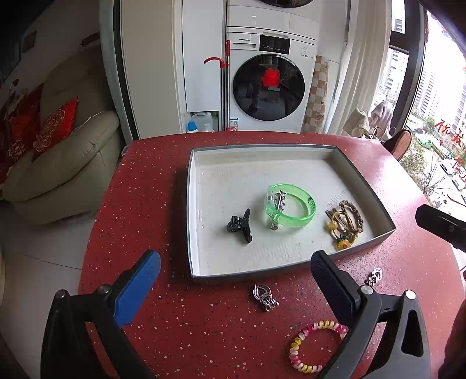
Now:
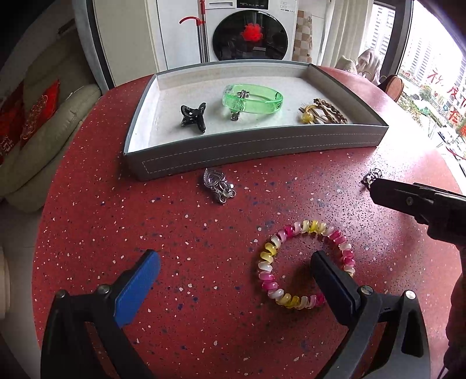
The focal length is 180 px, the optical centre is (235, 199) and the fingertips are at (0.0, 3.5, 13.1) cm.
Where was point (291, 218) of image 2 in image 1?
[312, 319]
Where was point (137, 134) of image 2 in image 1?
[192, 243]
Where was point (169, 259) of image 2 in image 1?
[229, 348]
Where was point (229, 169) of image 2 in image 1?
[271, 281]
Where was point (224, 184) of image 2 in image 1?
[270, 298]
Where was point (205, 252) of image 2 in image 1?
[255, 344]
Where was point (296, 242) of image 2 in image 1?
[315, 336]
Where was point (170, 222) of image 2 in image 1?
[228, 323]
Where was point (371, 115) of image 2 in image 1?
[384, 216]
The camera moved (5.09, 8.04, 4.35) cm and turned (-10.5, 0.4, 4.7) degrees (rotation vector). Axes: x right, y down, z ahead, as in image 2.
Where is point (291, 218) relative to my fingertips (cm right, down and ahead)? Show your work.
Same point in image 1: (312, 319)
Lens distortion: too large to triangulate
Depth ≈ 13.2 cm
Right of the camera ≈ 4.3 cm
Down from the camera ≈ 1.4 cm
From the fingertips = (right, down, depth) − fingertips = (4.3, 1.4, 13.2) − (0.0, 3.5, 13.1) = (4.3, -2.1, 0.1) cm
Would the fingertips close on that exact spot? no
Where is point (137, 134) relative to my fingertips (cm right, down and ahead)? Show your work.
Same point in image 1: (192, 243)
Lens distortion: too large to triangulate
Depth ≈ 15.1 cm
Right of the camera ≈ -9.7 cm
Down from the camera ≈ -6.5 cm
From the fingertips = (right, down, depth) − fingertips = (-9.7, -6.5, 15.1) − (0.0, 3.5, 13.1) = (-9.7, -10.0, 2.0) cm
Would the fingertips close on that exact spot? no
